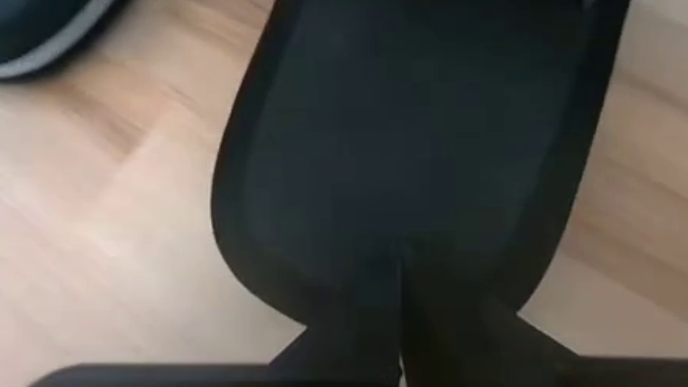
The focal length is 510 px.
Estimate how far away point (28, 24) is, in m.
0.141
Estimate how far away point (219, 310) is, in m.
0.122
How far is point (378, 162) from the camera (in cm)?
12.0
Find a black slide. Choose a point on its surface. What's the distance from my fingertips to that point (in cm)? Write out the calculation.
Where the fingertips would meet: pixel (400, 251), depth ≈ 10.9 cm
Black slide: pixel (409, 134), depth ≈ 12.1 cm
Forward = object depth − fingertip depth = 12.1 − 10.9 = 1.2 cm
Right of the fingertips ≈ 0.3 cm
Down from the fingertips ≈ -2.6 cm
Straight-line distance = √(forward² + right² + down²) = √(1.2² + 0.3² + (-2.6)²) = 2.9 cm
